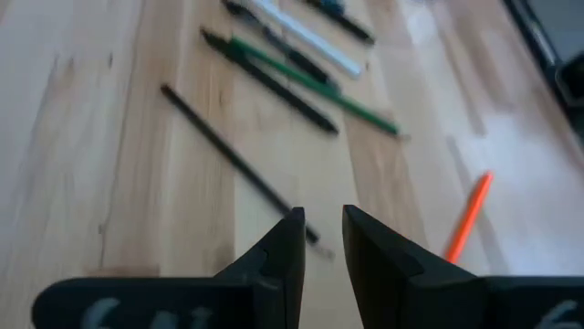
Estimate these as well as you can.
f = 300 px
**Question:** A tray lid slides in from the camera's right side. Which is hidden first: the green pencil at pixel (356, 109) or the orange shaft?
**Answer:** The orange shaft

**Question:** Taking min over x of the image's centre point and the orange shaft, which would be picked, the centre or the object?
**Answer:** The centre

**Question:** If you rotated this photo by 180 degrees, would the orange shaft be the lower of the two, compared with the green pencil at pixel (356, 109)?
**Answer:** No

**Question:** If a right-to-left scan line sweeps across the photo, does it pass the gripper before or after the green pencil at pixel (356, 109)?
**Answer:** After

